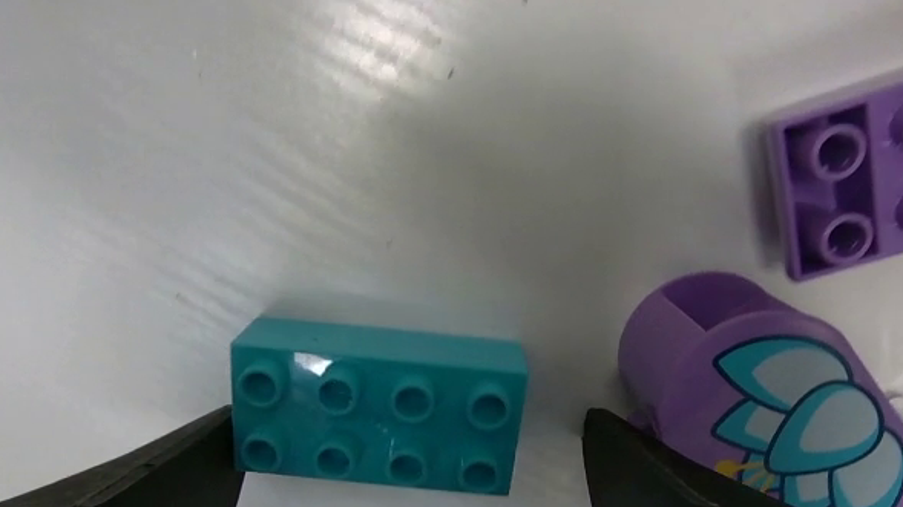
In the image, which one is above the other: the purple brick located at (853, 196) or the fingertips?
the purple brick located at (853, 196)

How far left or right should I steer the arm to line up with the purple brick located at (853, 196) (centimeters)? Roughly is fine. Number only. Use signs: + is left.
-8

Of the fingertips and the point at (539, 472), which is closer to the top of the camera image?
the fingertips

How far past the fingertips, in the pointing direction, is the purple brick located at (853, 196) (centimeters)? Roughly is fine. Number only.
1

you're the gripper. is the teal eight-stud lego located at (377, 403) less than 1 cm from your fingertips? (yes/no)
no

